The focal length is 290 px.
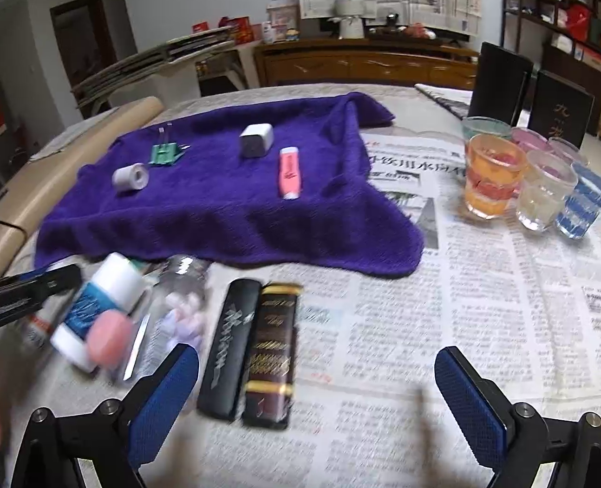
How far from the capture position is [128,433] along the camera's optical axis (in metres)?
0.053

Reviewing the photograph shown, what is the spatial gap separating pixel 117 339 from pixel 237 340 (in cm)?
6.7

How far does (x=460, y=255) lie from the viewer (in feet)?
0.548

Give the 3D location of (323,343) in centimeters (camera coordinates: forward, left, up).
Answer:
(14.0, -1.1, -5.1)

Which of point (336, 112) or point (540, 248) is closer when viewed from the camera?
point (540, 248)

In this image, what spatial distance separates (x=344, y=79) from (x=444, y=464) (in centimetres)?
213.6

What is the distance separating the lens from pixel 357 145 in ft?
0.694

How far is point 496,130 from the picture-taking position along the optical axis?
0.192 meters

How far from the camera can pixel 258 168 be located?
26.2 cm

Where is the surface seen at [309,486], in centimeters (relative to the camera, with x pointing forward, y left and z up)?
(9.0, -0.2, -10.3)

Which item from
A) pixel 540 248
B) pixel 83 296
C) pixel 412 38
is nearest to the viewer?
pixel 83 296

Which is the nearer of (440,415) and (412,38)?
(440,415)

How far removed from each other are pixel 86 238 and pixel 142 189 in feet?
0.310

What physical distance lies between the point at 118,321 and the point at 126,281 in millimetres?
33

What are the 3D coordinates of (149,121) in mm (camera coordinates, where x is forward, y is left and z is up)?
(521, 328, 271)

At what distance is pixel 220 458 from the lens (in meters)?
0.102

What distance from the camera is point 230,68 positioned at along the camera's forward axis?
1816mm

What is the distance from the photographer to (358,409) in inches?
4.45

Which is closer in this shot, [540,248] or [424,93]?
[540,248]

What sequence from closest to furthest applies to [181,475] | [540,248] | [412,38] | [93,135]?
1. [181,475]
2. [540,248]
3. [93,135]
4. [412,38]

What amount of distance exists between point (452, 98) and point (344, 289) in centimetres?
42.5

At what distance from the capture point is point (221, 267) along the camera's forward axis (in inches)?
7.31

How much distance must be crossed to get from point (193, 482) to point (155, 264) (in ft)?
0.501
